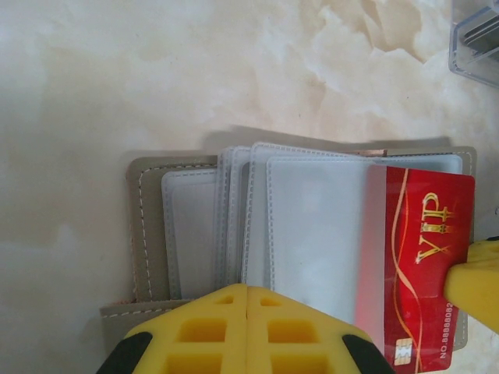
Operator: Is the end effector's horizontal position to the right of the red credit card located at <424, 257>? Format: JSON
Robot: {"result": false}
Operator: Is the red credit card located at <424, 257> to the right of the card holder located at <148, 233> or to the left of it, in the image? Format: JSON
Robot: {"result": "right"}
